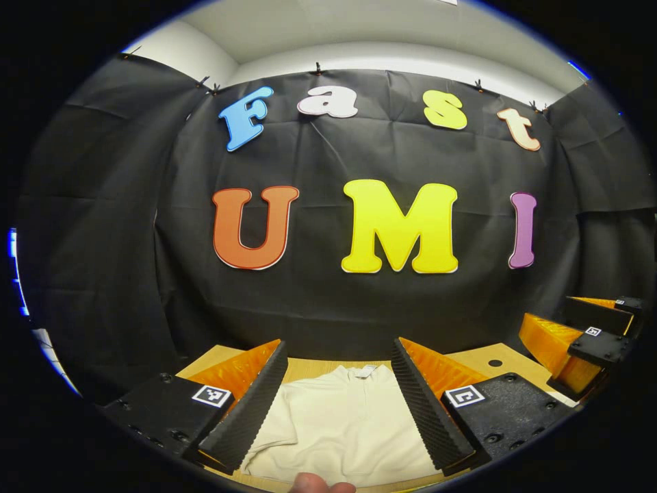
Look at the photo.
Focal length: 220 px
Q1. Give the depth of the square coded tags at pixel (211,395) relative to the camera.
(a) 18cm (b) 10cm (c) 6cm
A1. (c)

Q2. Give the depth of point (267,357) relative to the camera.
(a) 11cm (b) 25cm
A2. (a)

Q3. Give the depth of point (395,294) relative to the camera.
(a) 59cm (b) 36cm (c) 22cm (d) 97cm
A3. (a)

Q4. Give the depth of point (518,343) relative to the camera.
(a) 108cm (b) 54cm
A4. (b)

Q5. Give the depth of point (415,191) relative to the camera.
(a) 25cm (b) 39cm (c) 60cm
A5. (c)

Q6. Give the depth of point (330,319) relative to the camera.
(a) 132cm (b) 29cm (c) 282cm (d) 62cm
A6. (d)

